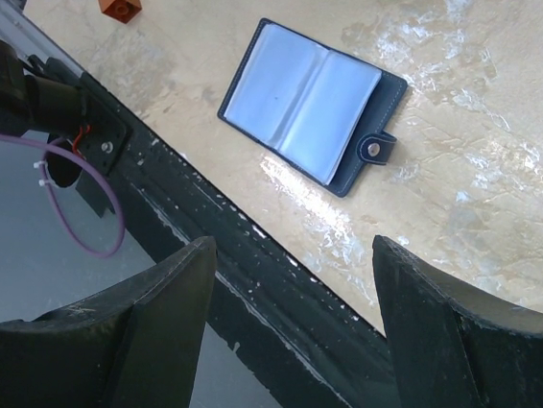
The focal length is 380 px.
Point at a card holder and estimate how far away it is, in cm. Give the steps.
Pixel: (317, 105)
Opposite edges: (289, 164), (341, 52)
Size in the image = sqrt((341 - 289)^2 + (164 - 52)^2) = 123 px
True size: about 10.0 cm
Depth = focal length * true size / size in the image = 380 * 10.0 / 123 = 30.9 cm
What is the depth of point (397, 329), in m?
0.113
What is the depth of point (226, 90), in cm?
37.4
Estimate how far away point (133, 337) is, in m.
0.076
